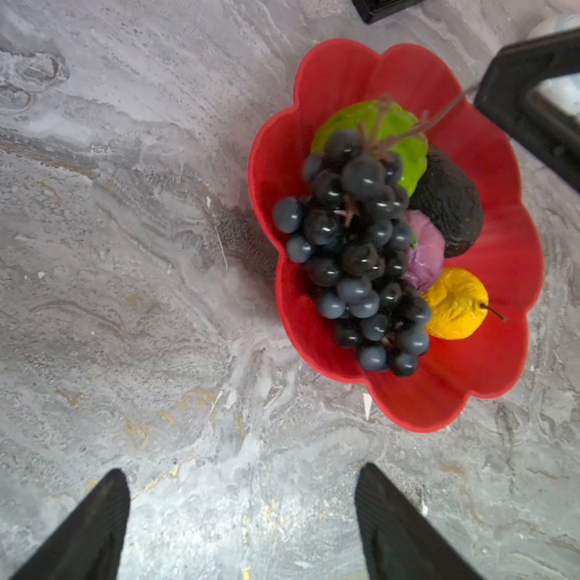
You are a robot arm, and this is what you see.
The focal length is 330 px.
Measured from the fingertips, the dark avocado is 221 mm away.
